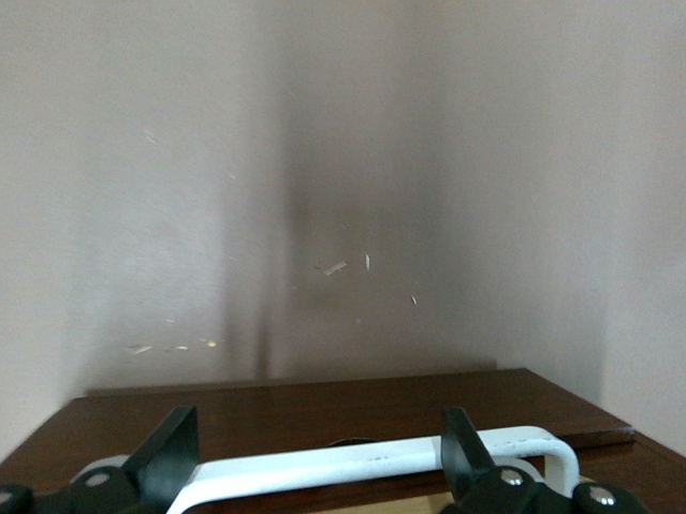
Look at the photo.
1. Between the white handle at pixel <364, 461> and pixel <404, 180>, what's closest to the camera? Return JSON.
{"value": "white handle at pixel <364, 461>"}
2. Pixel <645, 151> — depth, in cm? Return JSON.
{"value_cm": 35.3}
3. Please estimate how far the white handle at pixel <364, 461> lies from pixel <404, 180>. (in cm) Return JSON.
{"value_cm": 20.7}
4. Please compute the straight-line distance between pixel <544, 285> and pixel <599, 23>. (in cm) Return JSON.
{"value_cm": 21.8}
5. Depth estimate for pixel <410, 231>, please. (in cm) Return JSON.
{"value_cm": 31.3}
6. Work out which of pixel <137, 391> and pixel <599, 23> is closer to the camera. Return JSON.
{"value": "pixel <137, 391>"}
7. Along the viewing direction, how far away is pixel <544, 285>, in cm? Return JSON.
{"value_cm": 34.2}
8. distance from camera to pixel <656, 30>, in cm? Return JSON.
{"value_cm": 34.7}
